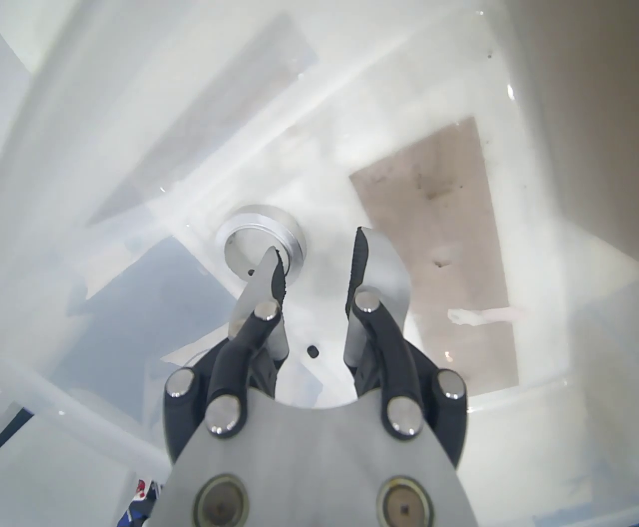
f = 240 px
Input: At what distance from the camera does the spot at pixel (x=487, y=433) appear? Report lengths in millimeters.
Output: Close to 234 mm.
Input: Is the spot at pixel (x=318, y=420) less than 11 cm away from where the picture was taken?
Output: yes
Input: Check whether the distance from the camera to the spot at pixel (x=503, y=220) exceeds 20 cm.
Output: no
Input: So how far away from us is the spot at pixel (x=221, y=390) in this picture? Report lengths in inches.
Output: Somewhere near 2.4 in.
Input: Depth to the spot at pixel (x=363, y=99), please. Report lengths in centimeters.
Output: Somewhere near 10.0 cm.
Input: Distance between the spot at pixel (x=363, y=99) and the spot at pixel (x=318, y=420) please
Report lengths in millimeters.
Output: Approximately 117 mm.
